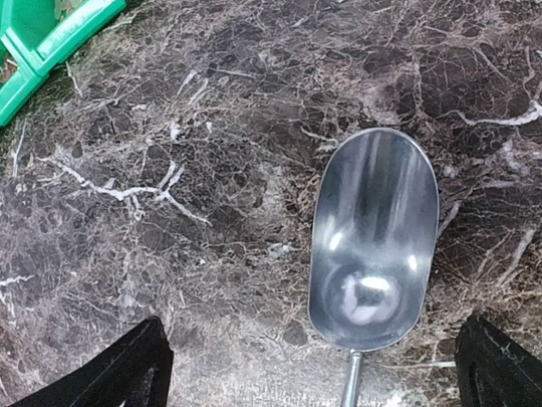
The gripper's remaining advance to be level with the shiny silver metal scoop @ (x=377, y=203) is seven centimetres.
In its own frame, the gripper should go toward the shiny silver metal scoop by three centimetres right and one centimetre up.
